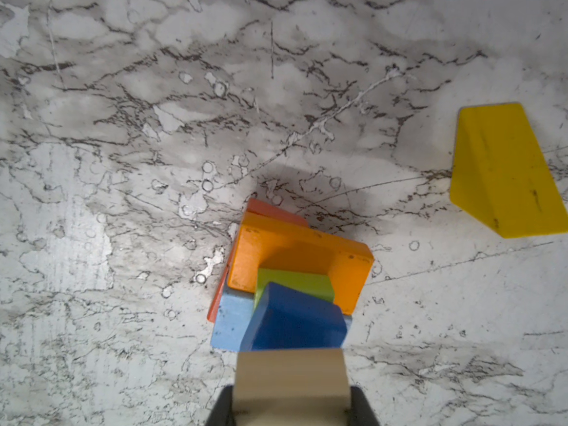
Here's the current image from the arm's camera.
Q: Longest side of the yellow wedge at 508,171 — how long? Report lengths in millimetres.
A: Around 58 millimetres
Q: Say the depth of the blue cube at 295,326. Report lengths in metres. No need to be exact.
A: Around 0.11 metres
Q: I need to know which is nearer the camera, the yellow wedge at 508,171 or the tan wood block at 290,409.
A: The tan wood block
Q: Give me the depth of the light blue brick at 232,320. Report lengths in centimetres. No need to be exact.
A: Around 14 centimetres
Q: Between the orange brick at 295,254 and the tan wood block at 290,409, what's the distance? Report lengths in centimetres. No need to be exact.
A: Around 6 centimetres
